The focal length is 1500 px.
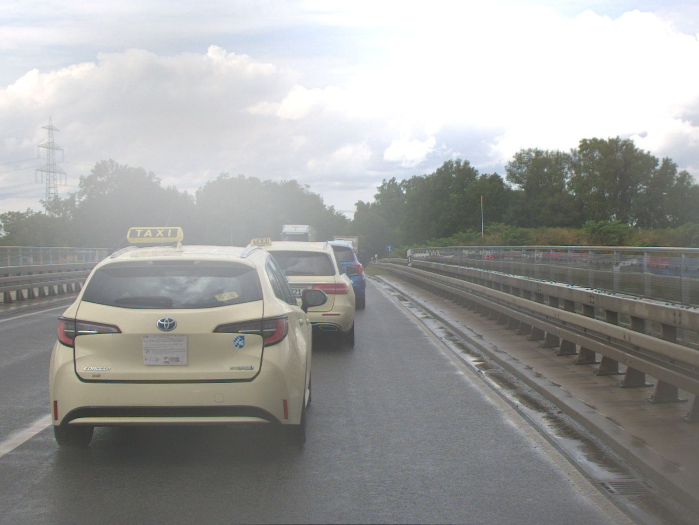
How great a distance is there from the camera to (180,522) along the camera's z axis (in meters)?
7.92

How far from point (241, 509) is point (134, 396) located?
1.08 meters

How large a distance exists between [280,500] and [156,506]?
4.11 feet

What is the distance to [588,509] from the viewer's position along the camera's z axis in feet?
27.4

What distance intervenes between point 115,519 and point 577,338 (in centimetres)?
871

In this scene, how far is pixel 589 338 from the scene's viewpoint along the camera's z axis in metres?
15.5

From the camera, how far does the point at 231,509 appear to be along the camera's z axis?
8689 mm

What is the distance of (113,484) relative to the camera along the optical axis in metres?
9.40

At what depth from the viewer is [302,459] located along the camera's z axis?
32.0 ft

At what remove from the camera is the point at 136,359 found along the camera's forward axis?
31.6 ft

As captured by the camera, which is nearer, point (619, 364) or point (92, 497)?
point (92, 497)

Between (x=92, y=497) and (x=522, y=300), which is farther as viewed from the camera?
(x=522, y=300)

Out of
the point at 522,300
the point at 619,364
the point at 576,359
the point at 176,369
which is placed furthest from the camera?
the point at 522,300

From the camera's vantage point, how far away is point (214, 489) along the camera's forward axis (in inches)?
369

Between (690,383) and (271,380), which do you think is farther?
(690,383)

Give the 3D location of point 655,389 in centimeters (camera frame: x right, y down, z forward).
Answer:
(281, 115, 1378)

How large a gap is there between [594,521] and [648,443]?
267cm

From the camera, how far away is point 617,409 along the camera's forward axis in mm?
12469

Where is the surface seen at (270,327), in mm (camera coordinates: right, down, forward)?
(-514, 419, 9713)

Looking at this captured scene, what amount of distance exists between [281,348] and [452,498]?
1675 mm

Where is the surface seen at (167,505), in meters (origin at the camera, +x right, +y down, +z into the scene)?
(-1.05, 1.39, 8.61)

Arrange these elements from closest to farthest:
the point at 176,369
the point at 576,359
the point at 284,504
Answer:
the point at 284,504, the point at 176,369, the point at 576,359

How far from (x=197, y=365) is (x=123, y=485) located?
0.91 m
